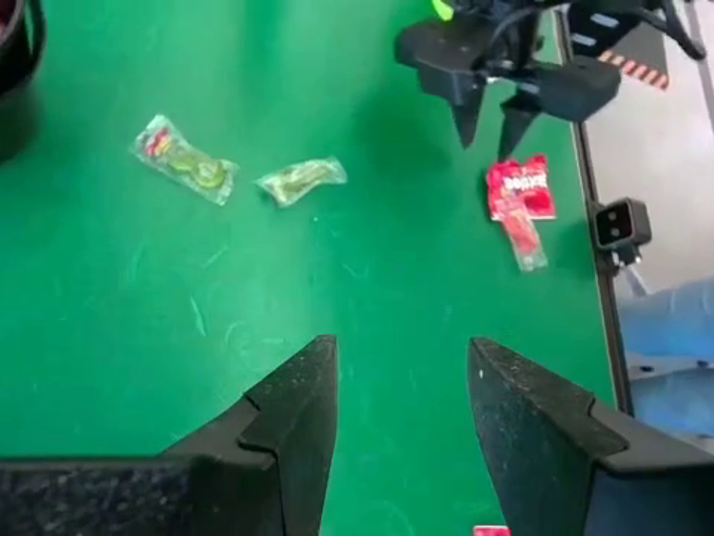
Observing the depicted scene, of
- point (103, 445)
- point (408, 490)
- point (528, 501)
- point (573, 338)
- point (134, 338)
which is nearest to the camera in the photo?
point (528, 501)

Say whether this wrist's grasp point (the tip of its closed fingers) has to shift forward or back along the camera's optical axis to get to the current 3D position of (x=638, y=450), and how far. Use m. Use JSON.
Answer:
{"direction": "back", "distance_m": 0.050}

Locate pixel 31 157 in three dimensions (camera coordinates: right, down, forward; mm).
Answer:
(-237, -81, 351)

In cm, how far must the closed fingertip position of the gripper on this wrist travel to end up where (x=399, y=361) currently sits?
30.0

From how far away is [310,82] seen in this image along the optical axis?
0.453 meters

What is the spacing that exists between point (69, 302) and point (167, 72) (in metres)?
0.207

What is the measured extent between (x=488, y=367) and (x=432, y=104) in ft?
1.474

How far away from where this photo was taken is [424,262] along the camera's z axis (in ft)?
1.437

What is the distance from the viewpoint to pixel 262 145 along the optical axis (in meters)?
0.417

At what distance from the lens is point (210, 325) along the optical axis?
35.9 centimetres

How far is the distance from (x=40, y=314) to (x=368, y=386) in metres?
0.240

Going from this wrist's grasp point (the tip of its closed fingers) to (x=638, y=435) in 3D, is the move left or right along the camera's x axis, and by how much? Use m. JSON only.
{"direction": "right", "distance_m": 0.026}

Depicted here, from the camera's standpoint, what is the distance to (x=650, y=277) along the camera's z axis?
1.675m

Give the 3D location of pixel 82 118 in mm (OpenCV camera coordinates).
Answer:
(-212, -116, 372)

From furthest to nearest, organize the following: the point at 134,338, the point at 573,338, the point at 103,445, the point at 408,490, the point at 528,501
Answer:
the point at 573,338
the point at 408,490
the point at 134,338
the point at 103,445
the point at 528,501

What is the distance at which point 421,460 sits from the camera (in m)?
0.384

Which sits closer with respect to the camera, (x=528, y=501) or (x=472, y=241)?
(x=528, y=501)

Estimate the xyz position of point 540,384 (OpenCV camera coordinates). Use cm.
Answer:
(3.1, 2.0, 8.0)

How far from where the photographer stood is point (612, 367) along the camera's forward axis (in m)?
0.478

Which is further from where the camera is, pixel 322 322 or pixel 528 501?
pixel 322 322

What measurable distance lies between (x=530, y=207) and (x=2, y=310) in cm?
45.6

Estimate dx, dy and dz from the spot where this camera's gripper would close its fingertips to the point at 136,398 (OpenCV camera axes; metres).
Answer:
(-0.163, 0.069, 0.220)

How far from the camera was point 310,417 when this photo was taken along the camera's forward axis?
0.241ft

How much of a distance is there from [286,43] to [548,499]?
1.532ft

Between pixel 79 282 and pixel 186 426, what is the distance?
0.414ft

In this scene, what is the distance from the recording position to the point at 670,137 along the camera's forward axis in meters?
1.954

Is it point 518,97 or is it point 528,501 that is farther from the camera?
point 518,97
